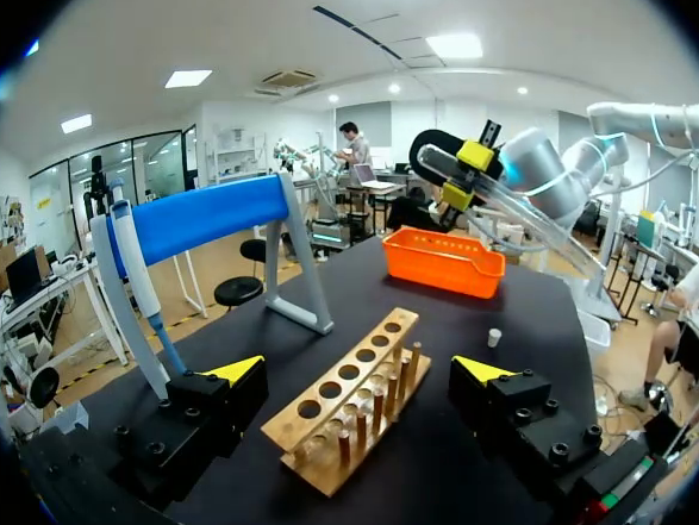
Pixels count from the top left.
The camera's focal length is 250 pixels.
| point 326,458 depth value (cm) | 21 |
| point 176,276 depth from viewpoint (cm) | 247 |
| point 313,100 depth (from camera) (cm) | 471 |
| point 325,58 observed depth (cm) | 267 |
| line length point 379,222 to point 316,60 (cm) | 269 |
